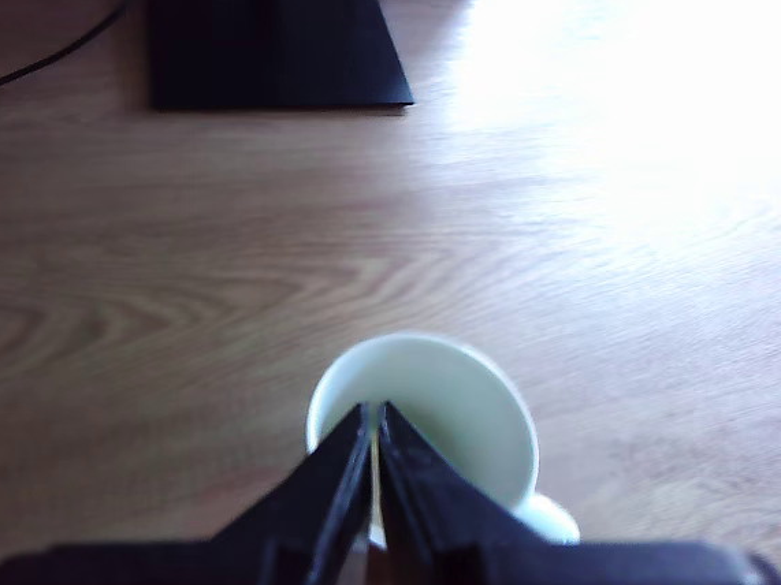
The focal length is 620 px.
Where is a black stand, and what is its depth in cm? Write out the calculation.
Position in the image: (263, 33)
Opposite edges: (147, 32), (385, 28)
Span in pixels = √((385 - 147)² + (32 - 28)²) = 238 px
Real span ≈ 17.0 cm
Depth = focal length · real span / span in pixels = 620 · 17.0 / 238 = 44.3 cm
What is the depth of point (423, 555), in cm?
8.0
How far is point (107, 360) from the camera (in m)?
0.29
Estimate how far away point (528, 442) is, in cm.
22.2
